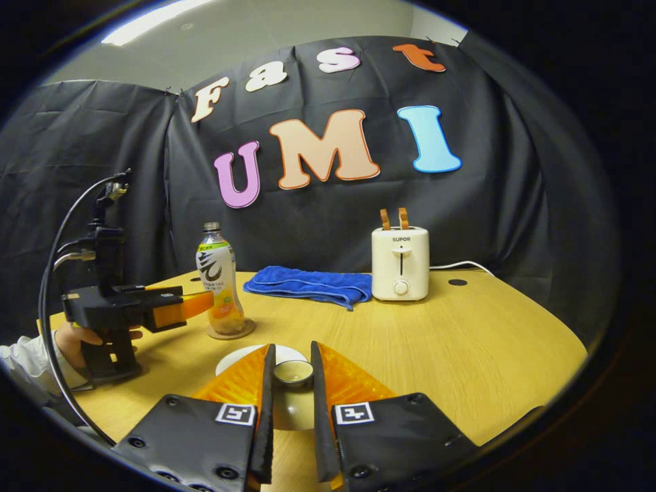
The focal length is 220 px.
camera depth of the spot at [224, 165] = 94.0 cm.
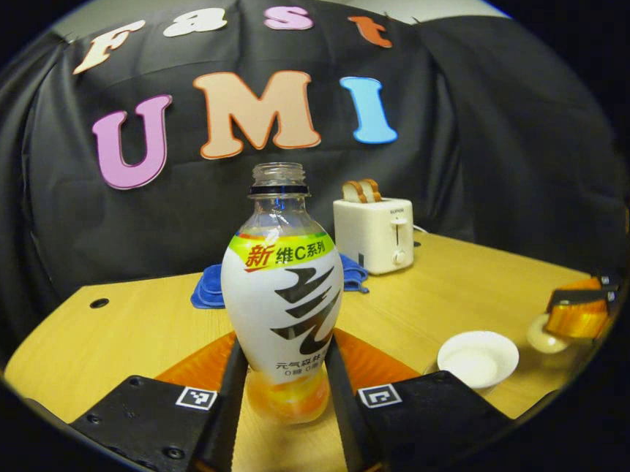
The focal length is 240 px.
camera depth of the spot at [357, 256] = 51.3 cm.
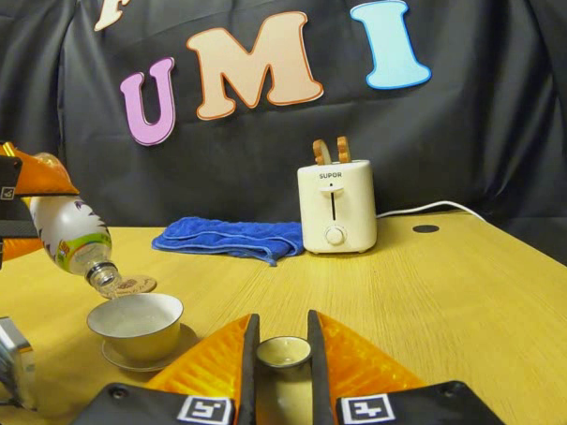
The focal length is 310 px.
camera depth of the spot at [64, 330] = 27.8 cm.
